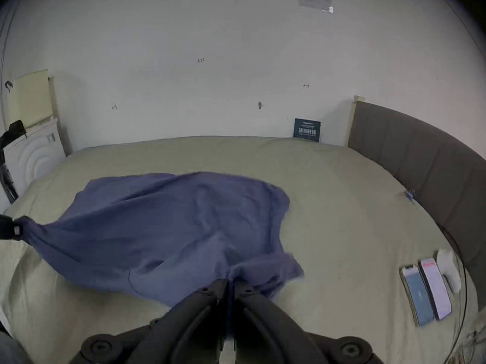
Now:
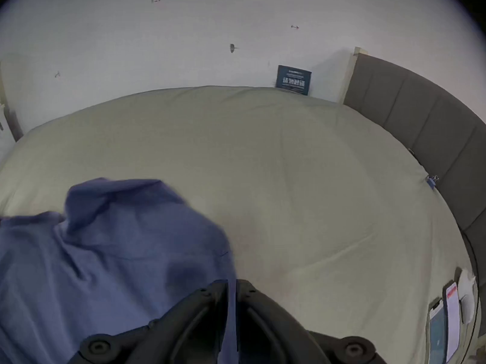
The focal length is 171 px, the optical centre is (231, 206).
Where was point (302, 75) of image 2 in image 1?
[313, 125]
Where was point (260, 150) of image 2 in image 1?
[281, 181]
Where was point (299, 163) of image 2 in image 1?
[303, 188]
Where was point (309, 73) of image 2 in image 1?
[319, 123]
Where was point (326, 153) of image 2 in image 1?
[322, 182]
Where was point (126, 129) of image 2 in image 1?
[193, 163]
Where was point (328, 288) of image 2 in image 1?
[317, 240]
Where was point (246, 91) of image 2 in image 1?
[271, 141]
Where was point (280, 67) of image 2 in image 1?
[296, 120]
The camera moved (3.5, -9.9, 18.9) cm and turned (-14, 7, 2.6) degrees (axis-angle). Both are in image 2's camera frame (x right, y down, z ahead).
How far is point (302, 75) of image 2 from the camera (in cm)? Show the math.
Same point in image 1: (313, 125)
Lens distortion: too large to triangulate
Depth ≈ 63.0 cm
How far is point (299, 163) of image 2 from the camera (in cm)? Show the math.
Same point in image 1: (303, 188)
Lens distortion: small
Corrected for the turn = (303, 188) rotated by (14, -7, -2.6) degrees = (281, 143)
Parallax in y = 143 − 163 = -20 px
Pixels from centre = 143 − 206 = -63 px
Depth = (focal length × move down − pixels from centre × move ahead) ÷ parallax = (171 × (-9.9) − (-63) × 18.9) ÷ (-20) = (-1692.9 − (-1190.7)) ÷ (-20) = -502.2 ÷ (-20) = 25.1 cm
